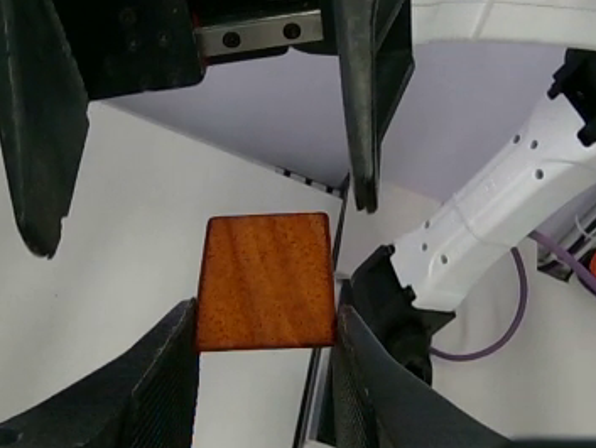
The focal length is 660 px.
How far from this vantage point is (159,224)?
70.5 centimetres

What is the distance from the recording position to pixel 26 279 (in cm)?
60.5

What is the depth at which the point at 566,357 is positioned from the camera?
0.79 meters

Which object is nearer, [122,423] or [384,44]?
[122,423]

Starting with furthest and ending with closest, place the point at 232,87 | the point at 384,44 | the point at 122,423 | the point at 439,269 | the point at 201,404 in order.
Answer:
the point at 232,87
the point at 201,404
the point at 439,269
the point at 384,44
the point at 122,423

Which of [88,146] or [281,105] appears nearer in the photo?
[88,146]

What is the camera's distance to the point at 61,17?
20.3cm

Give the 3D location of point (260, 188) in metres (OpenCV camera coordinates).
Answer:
(-0.045, -0.042, 0.797)

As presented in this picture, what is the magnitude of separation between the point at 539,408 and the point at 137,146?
0.54 meters

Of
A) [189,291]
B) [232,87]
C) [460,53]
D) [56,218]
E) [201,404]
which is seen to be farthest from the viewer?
[232,87]

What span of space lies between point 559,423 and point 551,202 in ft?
1.16

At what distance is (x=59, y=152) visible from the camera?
0.18m

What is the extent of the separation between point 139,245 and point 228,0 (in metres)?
0.49

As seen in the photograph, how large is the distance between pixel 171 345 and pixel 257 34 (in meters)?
0.13

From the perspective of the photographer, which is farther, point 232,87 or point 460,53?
point 232,87

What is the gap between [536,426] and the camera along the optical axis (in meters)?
0.70

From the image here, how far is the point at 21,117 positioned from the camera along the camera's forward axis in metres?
0.16

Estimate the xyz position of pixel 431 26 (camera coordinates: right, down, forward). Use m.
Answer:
(0.066, -0.097, 0.327)

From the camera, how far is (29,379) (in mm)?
544

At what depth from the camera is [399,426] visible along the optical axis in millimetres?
80

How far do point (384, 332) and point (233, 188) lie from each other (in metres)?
0.30

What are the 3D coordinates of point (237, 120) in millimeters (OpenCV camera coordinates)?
(-76, -129, 832)

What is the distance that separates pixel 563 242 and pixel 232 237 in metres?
0.80
